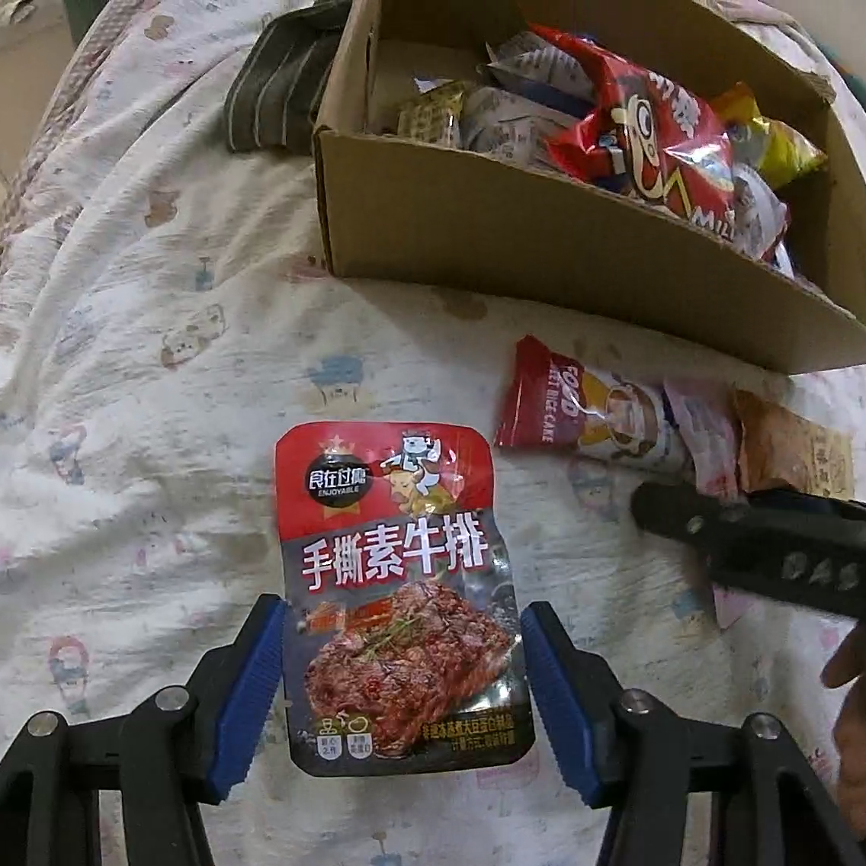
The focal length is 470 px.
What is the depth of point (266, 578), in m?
0.14
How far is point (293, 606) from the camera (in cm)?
11.1
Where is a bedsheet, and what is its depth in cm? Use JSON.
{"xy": [161, 318], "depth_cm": 16.4}
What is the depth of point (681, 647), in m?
0.15
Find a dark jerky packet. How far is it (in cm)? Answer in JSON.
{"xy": [402, 655], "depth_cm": 10.4}
